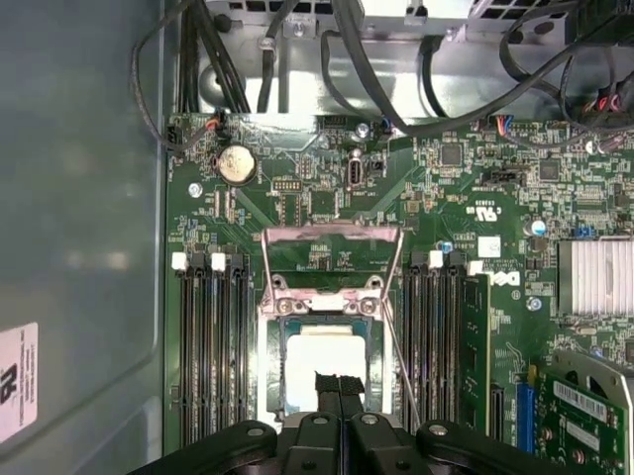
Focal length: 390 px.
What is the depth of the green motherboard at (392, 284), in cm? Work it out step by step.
Physical span ≈ 22.8 cm
Opposite edges: (165, 284), (560, 284)
Apparent span = 560 − 165 = 395 px
Depth = focal length × physical span / apparent span = 390 × 22.8 / 395 = 22.5 cm
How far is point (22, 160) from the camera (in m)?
0.109
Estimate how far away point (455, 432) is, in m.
0.099
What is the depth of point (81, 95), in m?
0.139
